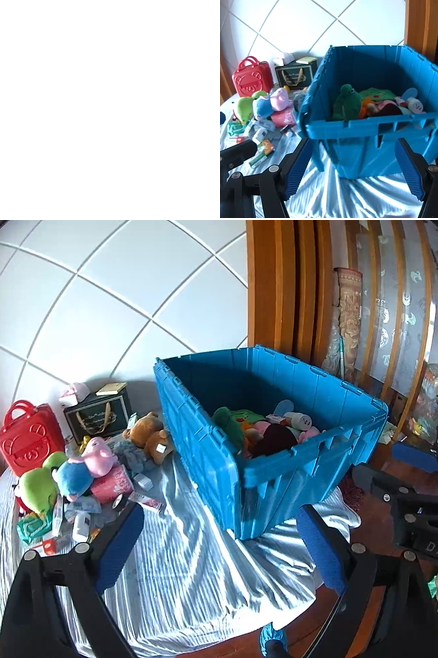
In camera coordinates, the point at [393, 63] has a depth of 27 inches.
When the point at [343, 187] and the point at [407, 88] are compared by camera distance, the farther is the point at [407, 88].
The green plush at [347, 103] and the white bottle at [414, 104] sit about 9 inches from each other.
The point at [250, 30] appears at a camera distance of 35 inches.
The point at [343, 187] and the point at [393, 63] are 26 inches apart.
